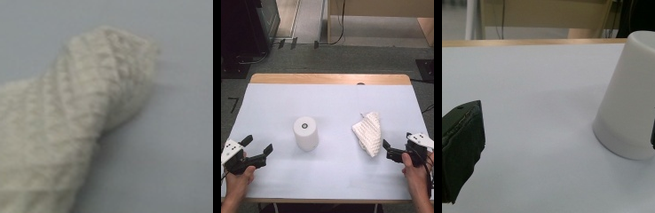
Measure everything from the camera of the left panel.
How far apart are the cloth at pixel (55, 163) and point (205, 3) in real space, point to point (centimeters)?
23.8 centimeters.
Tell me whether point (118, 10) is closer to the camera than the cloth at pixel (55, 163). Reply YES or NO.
NO.
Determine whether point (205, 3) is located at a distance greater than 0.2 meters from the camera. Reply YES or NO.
YES.
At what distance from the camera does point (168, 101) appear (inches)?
9.4 inches.
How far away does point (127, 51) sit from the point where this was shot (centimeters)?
22.2 centimeters.
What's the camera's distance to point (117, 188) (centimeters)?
19.3 centimeters.
